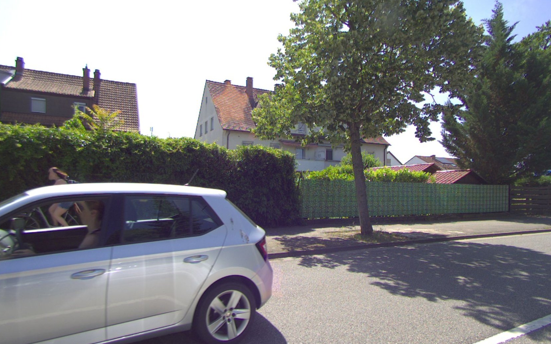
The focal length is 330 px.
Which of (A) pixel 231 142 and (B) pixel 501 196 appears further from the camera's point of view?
(A) pixel 231 142

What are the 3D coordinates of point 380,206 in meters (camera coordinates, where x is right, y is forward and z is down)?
(4.48, 14.09, 1.42)

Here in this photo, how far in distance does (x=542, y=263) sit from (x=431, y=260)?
2.20 m

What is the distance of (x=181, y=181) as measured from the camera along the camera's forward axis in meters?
9.51

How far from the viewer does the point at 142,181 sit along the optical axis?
28.5ft

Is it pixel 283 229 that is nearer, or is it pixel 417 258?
pixel 283 229

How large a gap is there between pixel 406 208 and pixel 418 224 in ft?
6.11

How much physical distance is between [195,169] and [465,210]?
1431 centimetres

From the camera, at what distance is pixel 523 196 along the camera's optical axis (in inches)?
776

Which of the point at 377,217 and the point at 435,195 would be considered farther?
the point at 435,195

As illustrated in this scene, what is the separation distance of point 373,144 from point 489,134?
22250 mm

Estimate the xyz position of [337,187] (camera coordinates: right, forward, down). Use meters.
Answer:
(2.44, 12.94, 0.61)

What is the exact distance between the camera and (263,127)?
874 centimetres

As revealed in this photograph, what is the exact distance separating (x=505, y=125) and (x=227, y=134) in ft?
69.1

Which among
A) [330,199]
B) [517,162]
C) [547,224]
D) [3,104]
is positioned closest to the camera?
[330,199]

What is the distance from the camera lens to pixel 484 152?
17317 millimetres

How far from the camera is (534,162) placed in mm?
17367

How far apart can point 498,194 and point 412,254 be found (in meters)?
14.1

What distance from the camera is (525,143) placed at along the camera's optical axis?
54.3 ft

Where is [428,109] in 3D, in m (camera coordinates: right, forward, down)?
(4.58, 10.04, -1.80)

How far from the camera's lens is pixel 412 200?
15.1 m

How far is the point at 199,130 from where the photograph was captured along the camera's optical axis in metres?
37.3

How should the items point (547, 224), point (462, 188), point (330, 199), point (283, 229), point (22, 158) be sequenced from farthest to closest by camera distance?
point (462, 188) > point (547, 224) > point (330, 199) > point (22, 158) > point (283, 229)
